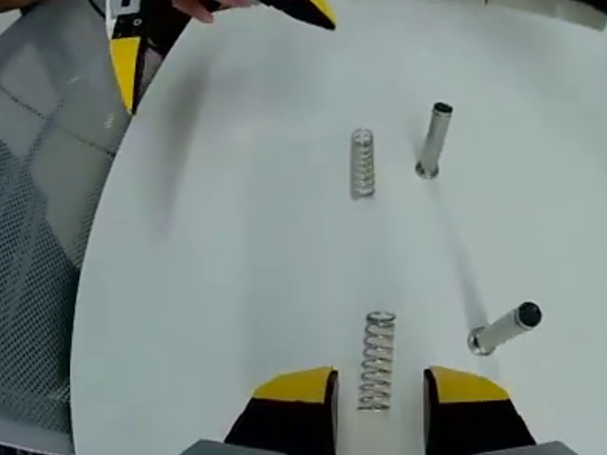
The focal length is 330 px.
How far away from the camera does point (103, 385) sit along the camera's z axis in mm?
166

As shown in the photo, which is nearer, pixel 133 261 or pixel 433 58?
pixel 133 261

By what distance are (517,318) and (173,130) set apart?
0.292 meters

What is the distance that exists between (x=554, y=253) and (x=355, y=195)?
14.1 centimetres

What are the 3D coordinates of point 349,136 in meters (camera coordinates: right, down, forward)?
(0.034, -0.069, 0.243)

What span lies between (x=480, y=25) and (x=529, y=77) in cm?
13.2

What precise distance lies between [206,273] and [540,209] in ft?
0.752

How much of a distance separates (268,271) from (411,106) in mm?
180

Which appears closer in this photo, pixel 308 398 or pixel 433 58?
pixel 308 398

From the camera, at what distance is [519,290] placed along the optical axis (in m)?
0.162

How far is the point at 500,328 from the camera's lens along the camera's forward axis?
12.1 cm

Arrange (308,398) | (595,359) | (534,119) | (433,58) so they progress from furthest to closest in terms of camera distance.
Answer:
(433,58)
(534,119)
(595,359)
(308,398)

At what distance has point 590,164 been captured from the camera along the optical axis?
0.203 meters

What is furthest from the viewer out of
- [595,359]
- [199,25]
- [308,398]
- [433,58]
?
[199,25]

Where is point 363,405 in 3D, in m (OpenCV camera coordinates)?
(0.026, 0.089, 0.146)

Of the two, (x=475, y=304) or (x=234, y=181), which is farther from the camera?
(x=234, y=181)

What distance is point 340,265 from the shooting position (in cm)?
18.9

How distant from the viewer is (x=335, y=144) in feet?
0.788

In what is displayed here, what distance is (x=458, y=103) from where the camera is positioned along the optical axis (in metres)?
0.253

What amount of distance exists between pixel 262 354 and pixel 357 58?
0.938 feet

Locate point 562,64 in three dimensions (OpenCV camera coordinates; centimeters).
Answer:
(32.2, -21.8, 29.0)

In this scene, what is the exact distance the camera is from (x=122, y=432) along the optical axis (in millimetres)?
150

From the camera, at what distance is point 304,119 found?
259 mm
